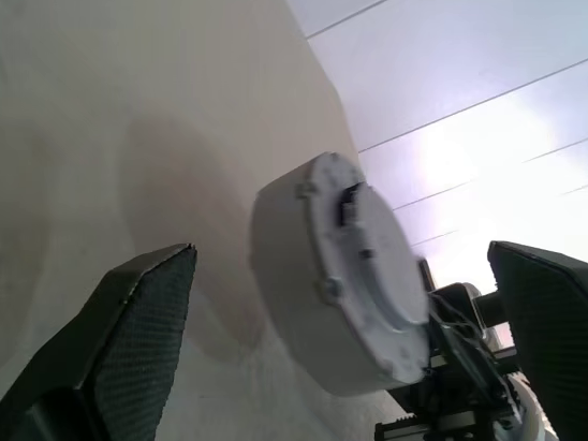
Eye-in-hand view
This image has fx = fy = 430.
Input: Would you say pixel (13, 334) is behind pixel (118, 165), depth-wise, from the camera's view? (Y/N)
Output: N
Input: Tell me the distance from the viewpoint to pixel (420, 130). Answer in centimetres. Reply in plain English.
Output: It's roughly 86.4 centimetres from the lens.
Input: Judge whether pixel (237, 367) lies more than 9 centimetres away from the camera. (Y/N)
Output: Y
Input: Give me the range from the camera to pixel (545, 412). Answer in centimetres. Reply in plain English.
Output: I'd estimate 8.1 centimetres.
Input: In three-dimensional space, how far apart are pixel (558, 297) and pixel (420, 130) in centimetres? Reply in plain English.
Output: Around 84.4 centimetres.
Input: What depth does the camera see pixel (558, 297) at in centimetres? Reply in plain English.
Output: Close to 7.3 centimetres.
